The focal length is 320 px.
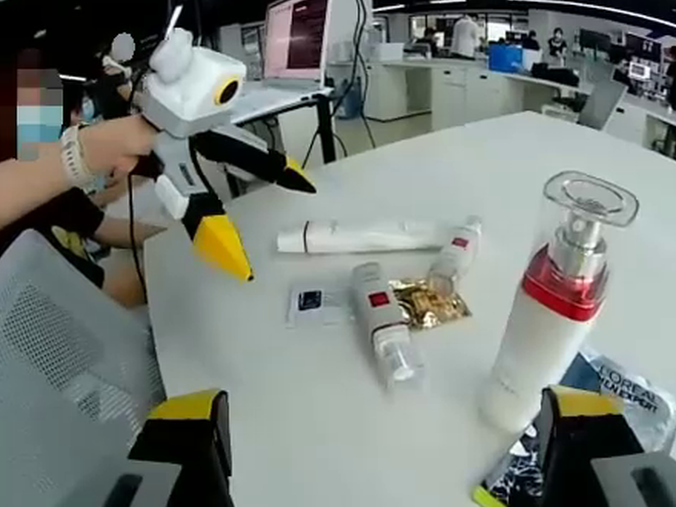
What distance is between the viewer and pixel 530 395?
14.0cm

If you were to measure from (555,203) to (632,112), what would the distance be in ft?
7.47

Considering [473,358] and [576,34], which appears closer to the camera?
[473,358]

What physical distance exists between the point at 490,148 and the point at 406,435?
2.009ft

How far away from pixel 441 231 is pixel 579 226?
0.865ft

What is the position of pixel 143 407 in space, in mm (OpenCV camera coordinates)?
(-183, 139, 234)

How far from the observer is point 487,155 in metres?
0.57

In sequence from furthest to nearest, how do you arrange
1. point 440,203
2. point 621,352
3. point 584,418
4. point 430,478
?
point 440,203, point 621,352, point 430,478, point 584,418

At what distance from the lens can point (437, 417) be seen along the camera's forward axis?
0.20 m

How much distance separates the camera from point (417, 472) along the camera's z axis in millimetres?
165

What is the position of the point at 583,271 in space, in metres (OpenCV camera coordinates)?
(0.095, 0.007, 0.100)

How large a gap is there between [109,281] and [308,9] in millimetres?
801

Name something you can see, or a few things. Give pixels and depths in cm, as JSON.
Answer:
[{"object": "white tube", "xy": [360, 237], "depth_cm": 35.3}, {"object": "small red-labelled bottle", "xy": [455, 252], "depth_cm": 28.9}, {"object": "tall white pump bottle", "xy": [550, 314], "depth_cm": 11.1}, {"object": "blue sachet", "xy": [311, 303], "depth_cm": 30.7}, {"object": "larger red-labelled bottle", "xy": [380, 320], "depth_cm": 24.1}]

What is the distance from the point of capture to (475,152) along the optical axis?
0.59 m

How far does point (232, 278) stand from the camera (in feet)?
1.17

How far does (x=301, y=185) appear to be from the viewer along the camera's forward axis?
33.6 cm

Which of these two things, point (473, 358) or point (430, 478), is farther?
point (473, 358)

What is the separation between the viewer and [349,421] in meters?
0.20
